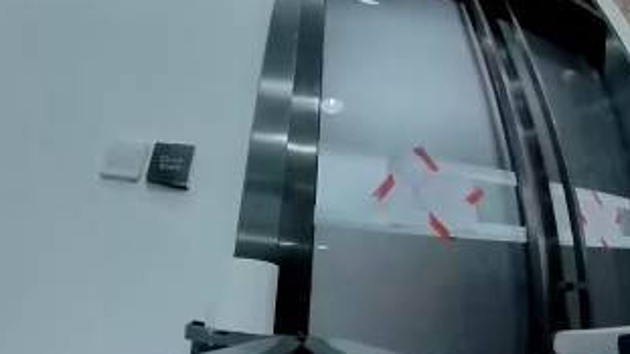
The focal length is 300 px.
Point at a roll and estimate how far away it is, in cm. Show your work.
Location: (244, 294)
Opposite edges: (217, 292), (275, 299)
Size in the image = √((275 - 217)² + (299 - 292)²) = 58 px
True size ≈ 9.1 cm
Depth = focal length · true size / size in the image = 300 · 9.1 / 58 = 47.1 cm
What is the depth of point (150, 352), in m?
0.48
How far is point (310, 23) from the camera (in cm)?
103.2
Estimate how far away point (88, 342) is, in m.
0.46
